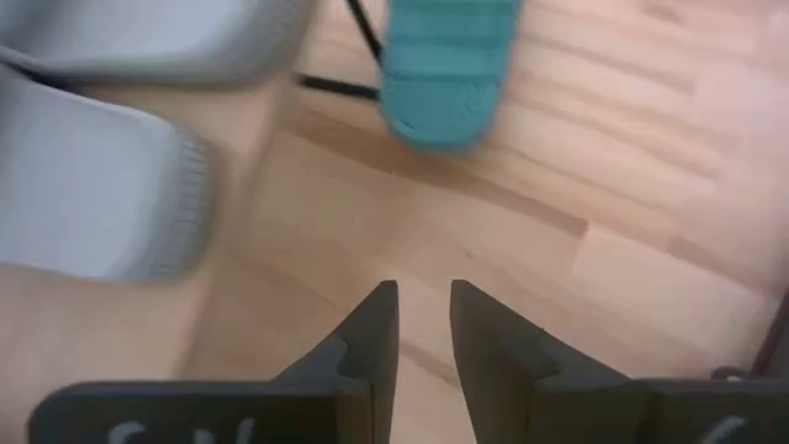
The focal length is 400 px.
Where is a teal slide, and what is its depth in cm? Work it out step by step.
Location: (450, 36)
Edges: (382, 64), (503, 79)
Span in the image = √((503 - 382)² + (79 - 64)²) = 122 px
Real span ≈ 8.1 cm
Depth = focal length × real span / span in the image = 400 × 8.1 / 122 = 26.6 cm
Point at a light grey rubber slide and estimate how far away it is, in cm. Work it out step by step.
Location: (105, 186)
Edges: (104, 104), (104, 279)
Span in the image = 279 - 104 = 175 px
Real span ≈ 8.1 cm
Depth = focal length × real span / span in the image = 400 × 8.1 / 175 = 18.5 cm
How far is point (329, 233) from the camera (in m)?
0.333
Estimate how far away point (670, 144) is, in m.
0.272
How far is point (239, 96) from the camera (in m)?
0.202
